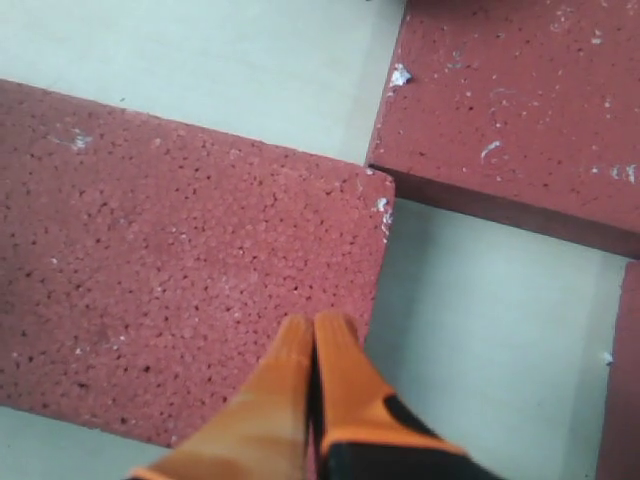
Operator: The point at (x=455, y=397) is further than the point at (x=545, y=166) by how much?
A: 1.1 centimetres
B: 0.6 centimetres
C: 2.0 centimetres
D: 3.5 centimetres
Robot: D: 3.5 centimetres
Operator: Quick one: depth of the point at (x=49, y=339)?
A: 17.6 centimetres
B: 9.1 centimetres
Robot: A: 17.6 centimetres
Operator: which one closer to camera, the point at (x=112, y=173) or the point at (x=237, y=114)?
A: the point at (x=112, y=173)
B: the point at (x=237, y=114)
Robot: A: the point at (x=112, y=173)
